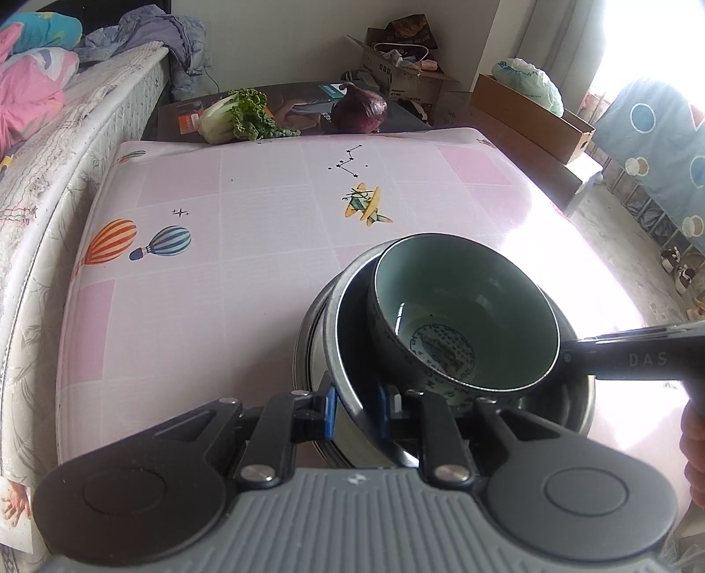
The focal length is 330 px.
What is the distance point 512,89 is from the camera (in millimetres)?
778

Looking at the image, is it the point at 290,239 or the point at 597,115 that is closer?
the point at 290,239

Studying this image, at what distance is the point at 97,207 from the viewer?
12.05 inches

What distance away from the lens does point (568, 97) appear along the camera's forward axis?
3.360ft

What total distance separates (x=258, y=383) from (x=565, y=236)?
427 mm

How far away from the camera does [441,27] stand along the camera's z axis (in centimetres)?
121.2

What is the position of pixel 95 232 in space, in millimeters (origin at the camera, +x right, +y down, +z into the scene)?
(-288, -76, 275)

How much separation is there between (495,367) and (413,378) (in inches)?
3.19

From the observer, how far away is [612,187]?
5.968 feet

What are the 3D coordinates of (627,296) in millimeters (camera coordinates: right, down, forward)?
(382, -6, 345)

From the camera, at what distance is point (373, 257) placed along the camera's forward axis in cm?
18.0

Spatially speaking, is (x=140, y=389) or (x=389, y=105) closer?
(x=140, y=389)

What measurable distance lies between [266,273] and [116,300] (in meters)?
0.14

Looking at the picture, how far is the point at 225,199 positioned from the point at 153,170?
0.14 metres

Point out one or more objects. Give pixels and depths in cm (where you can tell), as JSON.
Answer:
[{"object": "mattress", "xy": [44, 176]}, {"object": "wider steel bowl", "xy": [308, 348], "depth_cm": 18.4}, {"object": "dark metal bowl", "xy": [354, 340], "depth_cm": 15.2}, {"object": "lettuce", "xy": [233, 115], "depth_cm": 42.4}, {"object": "pale green ceramic bowl", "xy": [462, 309], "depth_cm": 21.0}, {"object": "table", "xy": [264, 229], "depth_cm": 30.2}]

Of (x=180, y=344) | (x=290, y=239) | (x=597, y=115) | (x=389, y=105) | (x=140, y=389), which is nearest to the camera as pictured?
(x=140, y=389)

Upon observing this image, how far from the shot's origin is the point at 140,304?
233mm

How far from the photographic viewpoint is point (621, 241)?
1.43 metres
